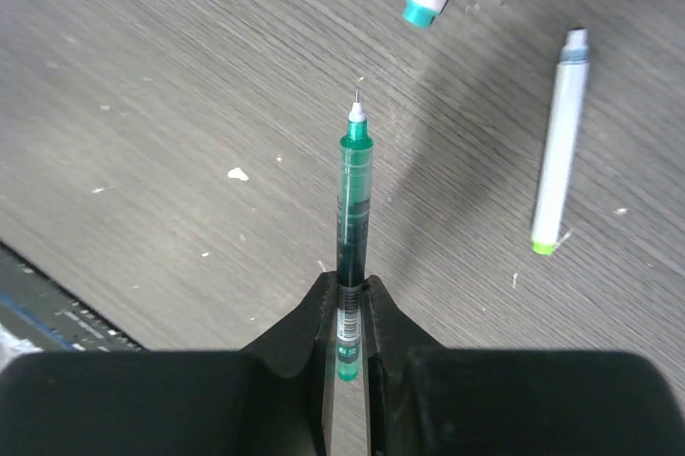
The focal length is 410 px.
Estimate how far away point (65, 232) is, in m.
0.282
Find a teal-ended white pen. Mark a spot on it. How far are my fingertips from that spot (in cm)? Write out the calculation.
Where the fingertips would meet: pixel (347, 282), depth: about 14.9 cm
Teal-ended white pen: pixel (573, 68), depth: about 13.4 cm
Ahead = object depth - fingertip depth = 13.4 - 14.9 = -1.5 cm
Right of the fingertips: about 7.4 cm
Down from the fingertips: about -7.2 cm
Distance = sqrt(ahead^2 + right^2 + down^2) = sqrt((-1.5)^2 + 7.4^2 + (-7.2)^2) = 10.4 cm
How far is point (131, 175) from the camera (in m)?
0.234
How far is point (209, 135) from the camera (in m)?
0.203
